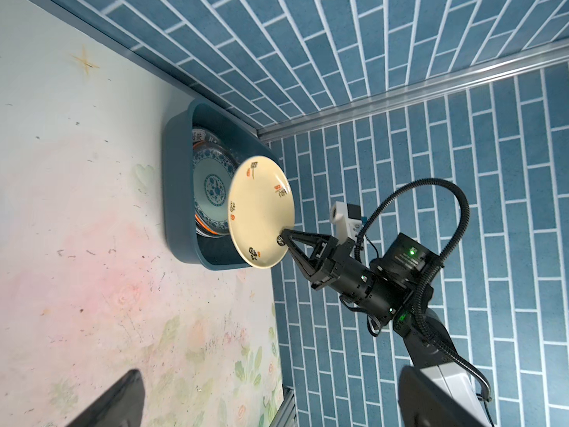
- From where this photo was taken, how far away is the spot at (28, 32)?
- Roughly 25.8 centimetres.
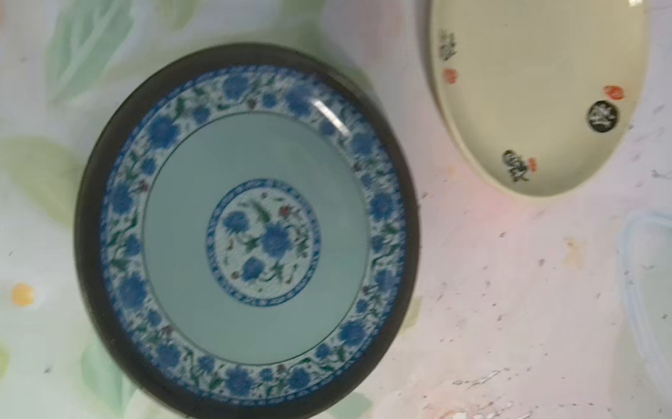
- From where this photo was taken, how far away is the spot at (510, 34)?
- Roughly 27.0 centimetres.
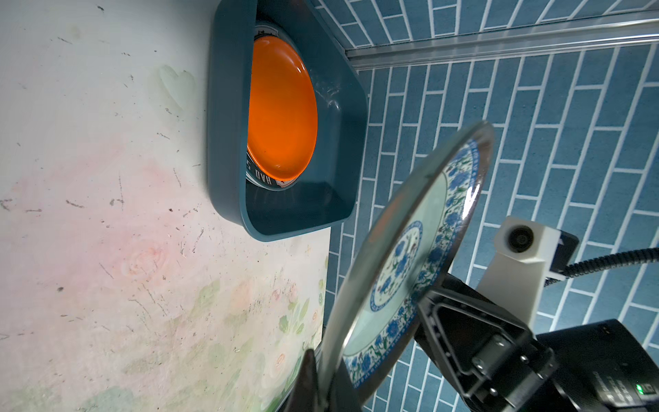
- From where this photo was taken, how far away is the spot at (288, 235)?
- Roughly 30.4 centimetres.
